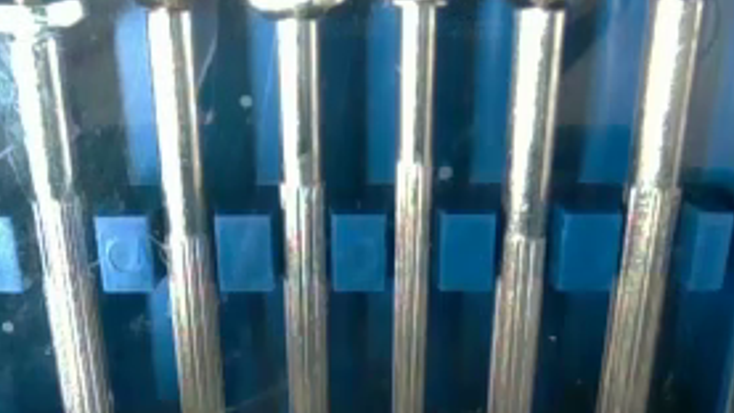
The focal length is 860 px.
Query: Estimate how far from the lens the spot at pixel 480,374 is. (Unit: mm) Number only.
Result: 69
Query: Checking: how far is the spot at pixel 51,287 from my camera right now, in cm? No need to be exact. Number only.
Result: 7
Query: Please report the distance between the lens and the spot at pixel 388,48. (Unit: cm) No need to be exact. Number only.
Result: 6
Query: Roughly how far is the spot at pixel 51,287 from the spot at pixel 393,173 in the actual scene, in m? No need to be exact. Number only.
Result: 0.03
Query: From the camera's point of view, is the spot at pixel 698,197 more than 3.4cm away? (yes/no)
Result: Yes.
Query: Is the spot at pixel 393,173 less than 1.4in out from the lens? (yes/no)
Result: No.
